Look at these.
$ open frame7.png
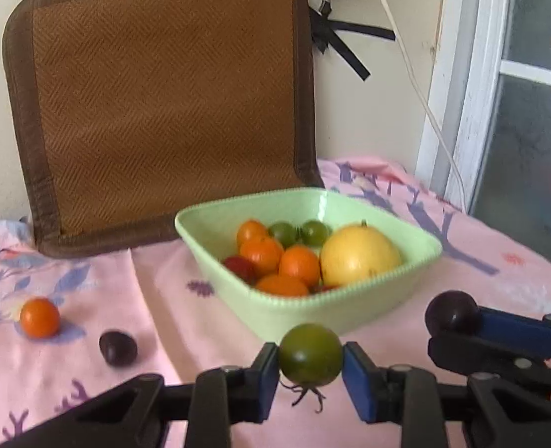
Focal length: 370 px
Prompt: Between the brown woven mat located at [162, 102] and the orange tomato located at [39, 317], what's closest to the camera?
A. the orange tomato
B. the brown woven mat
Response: A

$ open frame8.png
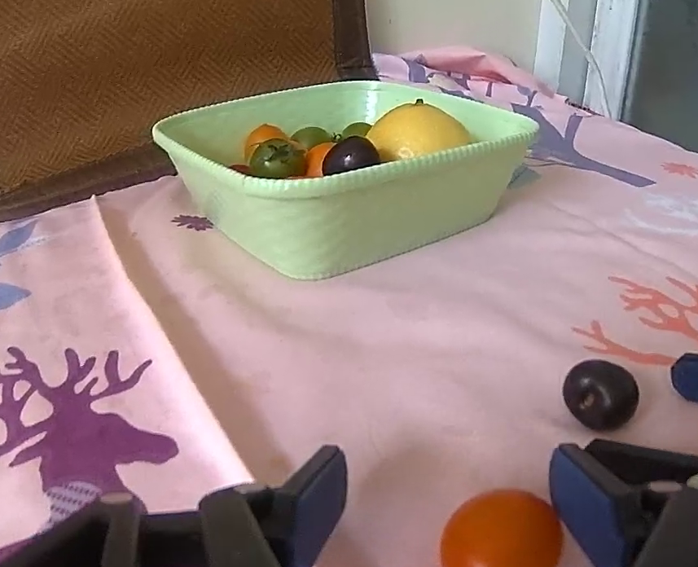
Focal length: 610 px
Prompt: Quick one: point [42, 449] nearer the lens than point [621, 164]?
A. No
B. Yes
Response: B

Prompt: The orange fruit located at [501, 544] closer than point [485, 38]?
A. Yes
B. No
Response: A

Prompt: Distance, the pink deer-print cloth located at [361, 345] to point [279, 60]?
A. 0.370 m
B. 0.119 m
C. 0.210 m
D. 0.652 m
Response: A

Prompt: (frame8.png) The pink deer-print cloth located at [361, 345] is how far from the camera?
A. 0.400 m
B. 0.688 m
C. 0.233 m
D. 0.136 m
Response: C

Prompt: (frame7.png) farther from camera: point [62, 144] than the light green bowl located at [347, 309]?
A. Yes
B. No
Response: A

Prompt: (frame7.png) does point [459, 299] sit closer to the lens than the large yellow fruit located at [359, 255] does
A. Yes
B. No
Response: A

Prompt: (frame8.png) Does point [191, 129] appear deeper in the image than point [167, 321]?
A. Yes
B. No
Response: A

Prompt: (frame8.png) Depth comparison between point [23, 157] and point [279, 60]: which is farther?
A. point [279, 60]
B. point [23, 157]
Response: A

